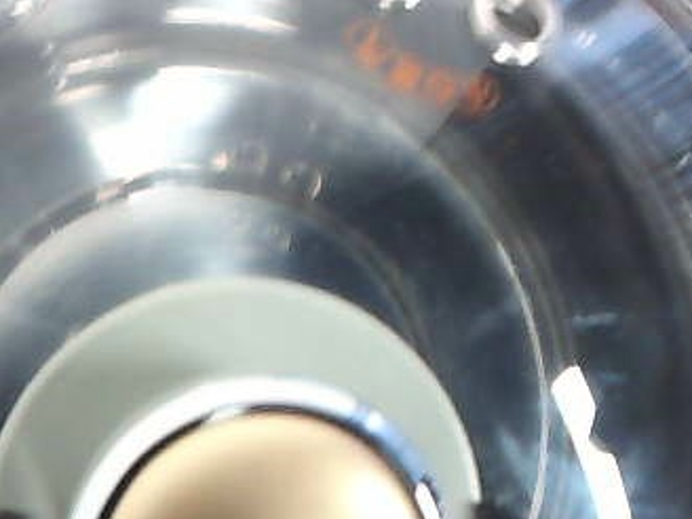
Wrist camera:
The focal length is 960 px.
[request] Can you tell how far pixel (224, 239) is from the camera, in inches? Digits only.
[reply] 10.1
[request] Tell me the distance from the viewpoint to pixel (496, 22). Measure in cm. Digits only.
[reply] 16.7
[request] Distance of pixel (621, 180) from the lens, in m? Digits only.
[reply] 0.195
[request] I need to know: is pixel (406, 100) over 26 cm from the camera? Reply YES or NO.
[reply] NO
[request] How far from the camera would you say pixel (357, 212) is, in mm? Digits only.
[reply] 253
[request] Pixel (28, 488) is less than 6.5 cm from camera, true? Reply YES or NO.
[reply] NO
